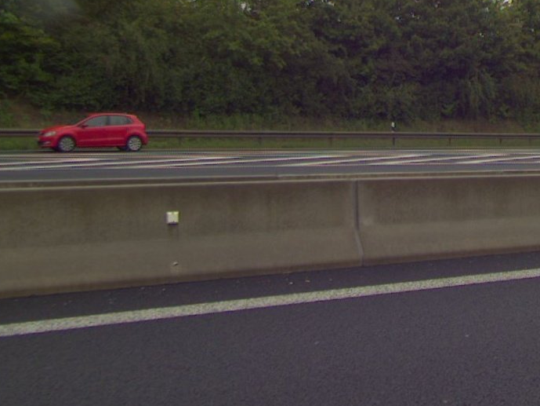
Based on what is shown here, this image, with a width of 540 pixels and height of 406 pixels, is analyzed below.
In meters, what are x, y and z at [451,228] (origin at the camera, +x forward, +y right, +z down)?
(8.04, 1.91, 0.27)

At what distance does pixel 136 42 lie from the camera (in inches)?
1516

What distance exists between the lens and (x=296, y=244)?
24.4 ft

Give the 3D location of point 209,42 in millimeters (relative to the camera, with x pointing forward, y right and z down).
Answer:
(42020, -3138, -8260)

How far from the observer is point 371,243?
7.71m

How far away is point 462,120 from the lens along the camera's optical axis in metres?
48.7

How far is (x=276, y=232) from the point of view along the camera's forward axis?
295 inches

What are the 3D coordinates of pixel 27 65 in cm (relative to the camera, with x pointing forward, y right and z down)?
(3737, -1079, -607)

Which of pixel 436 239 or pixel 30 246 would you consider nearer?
pixel 30 246

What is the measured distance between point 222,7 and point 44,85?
1052 cm

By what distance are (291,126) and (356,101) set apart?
27.1 feet

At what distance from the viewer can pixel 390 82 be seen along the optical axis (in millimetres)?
46887

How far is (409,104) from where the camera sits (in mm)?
47328

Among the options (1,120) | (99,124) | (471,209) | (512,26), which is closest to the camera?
(471,209)

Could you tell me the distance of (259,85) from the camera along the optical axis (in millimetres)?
42824

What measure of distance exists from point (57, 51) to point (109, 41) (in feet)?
8.12

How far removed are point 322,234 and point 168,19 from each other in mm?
36205

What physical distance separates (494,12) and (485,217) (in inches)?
1814

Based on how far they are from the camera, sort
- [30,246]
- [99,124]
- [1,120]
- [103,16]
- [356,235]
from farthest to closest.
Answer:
[103,16], [1,120], [99,124], [356,235], [30,246]

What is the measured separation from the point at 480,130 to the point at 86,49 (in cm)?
2197

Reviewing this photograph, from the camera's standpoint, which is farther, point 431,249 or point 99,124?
point 99,124

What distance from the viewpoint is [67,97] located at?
126 feet

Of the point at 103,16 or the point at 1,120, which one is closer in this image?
the point at 1,120
